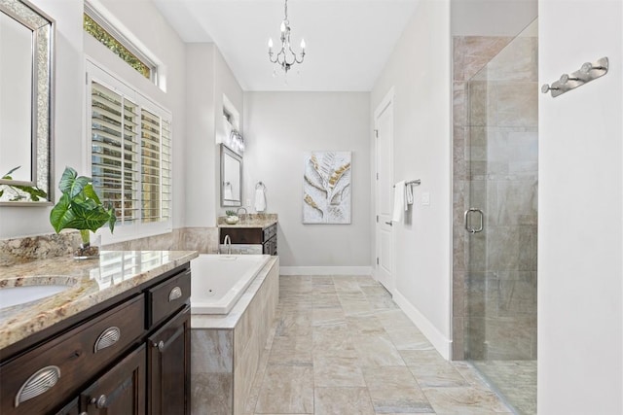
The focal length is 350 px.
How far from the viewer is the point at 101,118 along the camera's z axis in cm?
223

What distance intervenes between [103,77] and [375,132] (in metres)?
3.45

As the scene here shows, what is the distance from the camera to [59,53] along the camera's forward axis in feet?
5.23

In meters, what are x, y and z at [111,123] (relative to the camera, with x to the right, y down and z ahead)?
(-1.35, -0.56, 2.33)

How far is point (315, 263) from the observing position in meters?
5.25

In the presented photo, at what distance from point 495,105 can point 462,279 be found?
1.14 meters

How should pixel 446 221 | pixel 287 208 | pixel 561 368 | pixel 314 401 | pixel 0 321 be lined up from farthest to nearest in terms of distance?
pixel 287 208 → pixel 446 221 → pixel 314 401 → pixel 561 368 → pixel 0 321

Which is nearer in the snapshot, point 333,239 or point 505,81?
point 505,81

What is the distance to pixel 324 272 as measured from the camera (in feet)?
17.1

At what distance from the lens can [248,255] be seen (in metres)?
3.49

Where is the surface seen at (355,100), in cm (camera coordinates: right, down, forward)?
(67, -162, 522)

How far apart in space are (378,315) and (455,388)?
1.35 m

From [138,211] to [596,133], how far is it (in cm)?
275

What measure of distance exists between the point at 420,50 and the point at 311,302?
2684 millimetres

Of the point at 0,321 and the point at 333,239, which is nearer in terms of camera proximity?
the point at 0,321

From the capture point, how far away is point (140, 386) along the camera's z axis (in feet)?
3.48

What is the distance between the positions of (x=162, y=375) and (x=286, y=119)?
14.6ft

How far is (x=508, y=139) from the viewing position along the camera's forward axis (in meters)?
2.00

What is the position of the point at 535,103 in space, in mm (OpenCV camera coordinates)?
(1141, -530, 1758)

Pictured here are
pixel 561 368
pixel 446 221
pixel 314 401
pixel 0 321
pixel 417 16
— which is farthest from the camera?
pixel 417 16

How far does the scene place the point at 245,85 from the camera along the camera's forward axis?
4938 millimetres

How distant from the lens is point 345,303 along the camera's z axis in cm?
374

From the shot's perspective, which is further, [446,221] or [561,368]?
[446,221]
